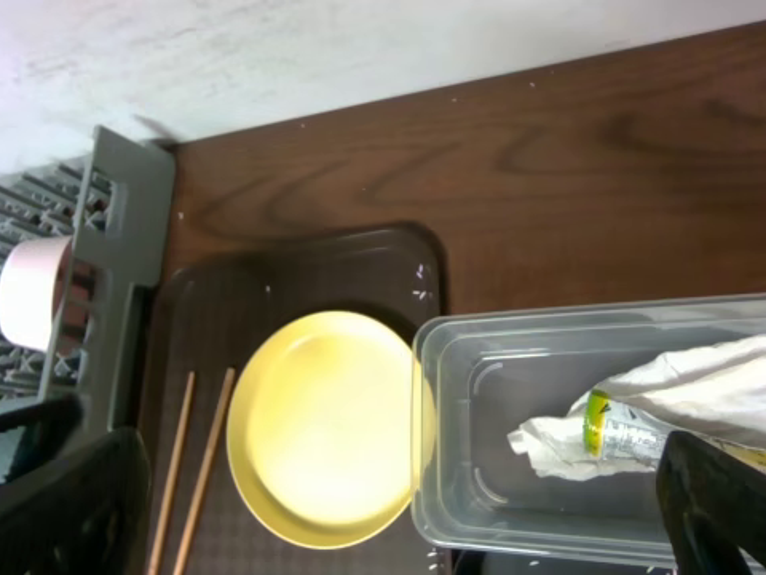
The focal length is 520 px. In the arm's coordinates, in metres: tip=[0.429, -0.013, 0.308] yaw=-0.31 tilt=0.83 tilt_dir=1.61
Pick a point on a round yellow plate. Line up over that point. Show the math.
Round yellow plate: pixel (321, 404)
Where the gripper would land: (547, 471)
Error right in the image ≈ -0.183 m
Error up in the image ≈ 0.053 m
Image right, in the arm's axes = (cos(yaw), sin(yaw)) = (cos(-0.31), sin(-0.31)) = (0.952, -0.305)
Image up, in the arm's axes = (-sin(yaw), cos(yaw)) = (0.305, 0.952)
Move = error right × image right + error up × image up = -0.183 × (0.952, -0.305) + 0.053 × (0.305, 0.952) = (-0.158, 0.106) m
New position = tip + move = (0.429, -0.013) + (-0.158, 0.106) = (0.271, 0.093) m
Length of the move = √((-0.158)² + 0.106²) = 0.190 m
Already lined up (within 0.02 m)? 0.190 ≥ 0.02, so no
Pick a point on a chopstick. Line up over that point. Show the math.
Chopstick: pixel (229, 377)
Where the gripper would land: (547, 471)
Error right in the image ≈ -0.281 m
Error up in the image ≈ 0.080 m
Image right, in the arm's axes = (cos(yaw), sin(yaw)) = (cos(-0.31), sin(-0.31)) = (0.952, -0.305)
Image up, in the arm's axes = (-sin(yaw), cos(yaw)) = (0.305, 0.952)
Move = error right × image right + error up × image up = -0.281 × (0.952, -0.305) + 0.080 × (0.305, 0.952) = (-0.243, 0.162) m
New position = tip + move = (0.429, -0.013) + (-0.243, 0.162) = (0.186, 0.149) m
Length of the move = √((-0.243)² + 0.162²) = 0.292 m
Already lined up (within 0.02 m)? 0.292 ≥ 0.02, so no
